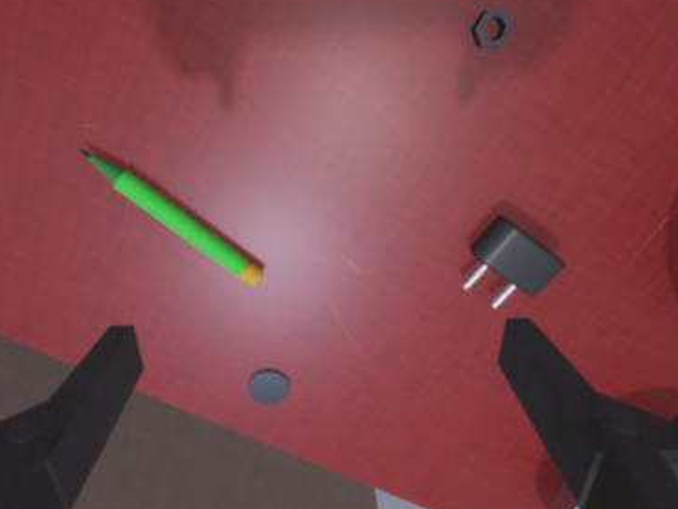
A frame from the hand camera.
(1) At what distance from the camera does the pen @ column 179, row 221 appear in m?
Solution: approx. 0.206 meters
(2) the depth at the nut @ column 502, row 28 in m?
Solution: approx. 0.188 meters
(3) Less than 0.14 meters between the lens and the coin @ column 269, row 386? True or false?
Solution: false
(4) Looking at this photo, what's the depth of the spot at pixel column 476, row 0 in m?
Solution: approx. 0.188 meters
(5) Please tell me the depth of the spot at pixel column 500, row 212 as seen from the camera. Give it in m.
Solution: approx. 0.224 meters
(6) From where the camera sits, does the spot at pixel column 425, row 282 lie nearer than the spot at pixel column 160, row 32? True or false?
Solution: false
